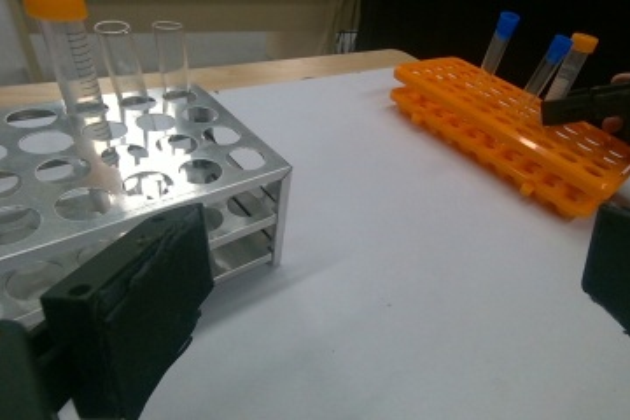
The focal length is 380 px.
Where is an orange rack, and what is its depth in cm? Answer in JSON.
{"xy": [566, 161], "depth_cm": 31.9}
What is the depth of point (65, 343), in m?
0.056
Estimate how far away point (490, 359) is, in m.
0.217
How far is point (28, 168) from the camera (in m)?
0.151
